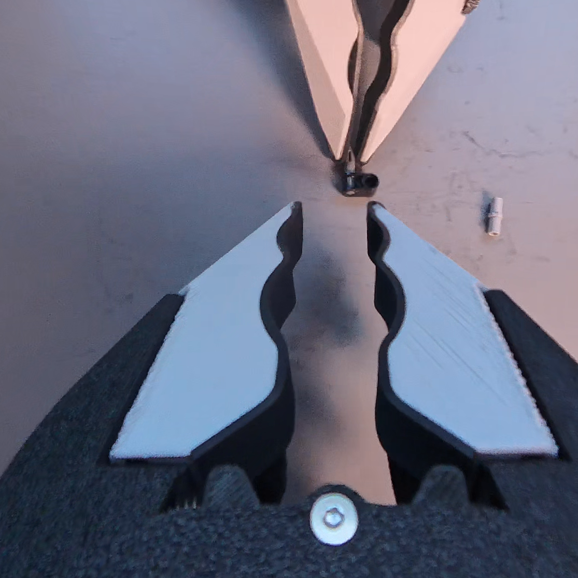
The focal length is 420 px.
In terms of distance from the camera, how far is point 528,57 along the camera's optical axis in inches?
6.97

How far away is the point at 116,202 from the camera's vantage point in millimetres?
173

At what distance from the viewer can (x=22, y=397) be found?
16.5 centimetres

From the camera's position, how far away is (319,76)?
0.142 metres

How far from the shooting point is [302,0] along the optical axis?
0.125 metres

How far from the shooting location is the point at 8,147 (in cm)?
17.7

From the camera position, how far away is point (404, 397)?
0.072 metres

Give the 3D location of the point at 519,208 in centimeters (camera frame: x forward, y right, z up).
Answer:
(16.8, 10.3, 3.7)

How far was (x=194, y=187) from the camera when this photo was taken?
173 mm

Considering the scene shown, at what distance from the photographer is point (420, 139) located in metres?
0.174
